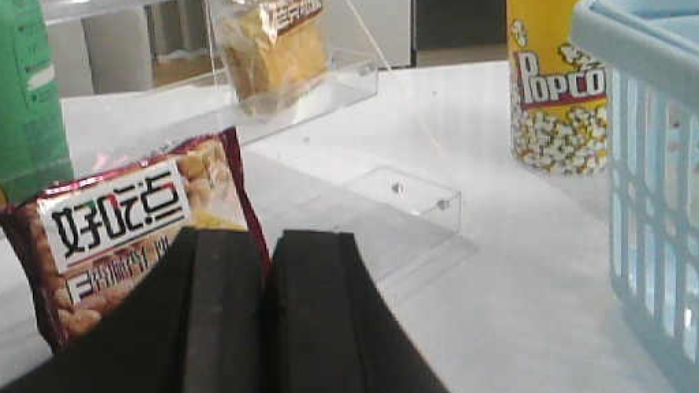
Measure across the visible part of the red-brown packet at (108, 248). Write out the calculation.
Physical size ≈ 13.5 cm
Edge pixels: (27, 278), (248, 198)
Size in the image = √((248 - 27)² + (278 - 198)²) = 235 px
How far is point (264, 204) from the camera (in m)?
0.586
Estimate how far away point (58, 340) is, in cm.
33.8
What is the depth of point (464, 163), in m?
0.633
